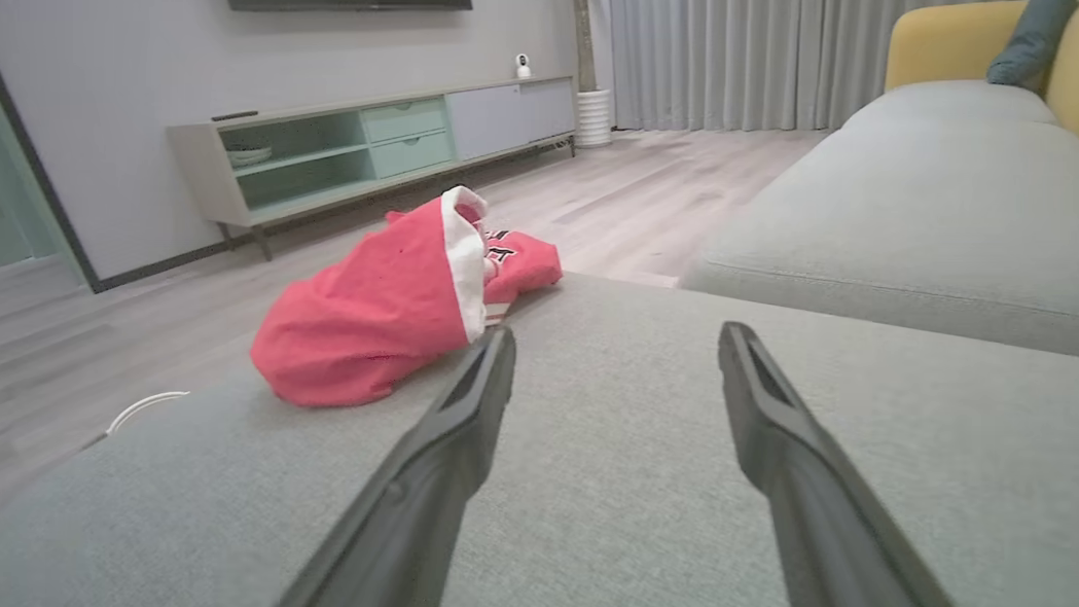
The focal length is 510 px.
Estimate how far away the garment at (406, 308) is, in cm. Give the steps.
True size ≈ 10.3 cm
Endpoints: (359, 243), (441, 357)
Apparent size = √((441 − 359)² + (357 − 243)²) = 140 px
Depth = focal length × true size / apparent size = 510 × 10.3 / 140 = 37.5 cm
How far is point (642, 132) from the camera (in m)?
4.185
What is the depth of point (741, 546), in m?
0.213
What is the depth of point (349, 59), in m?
2.344
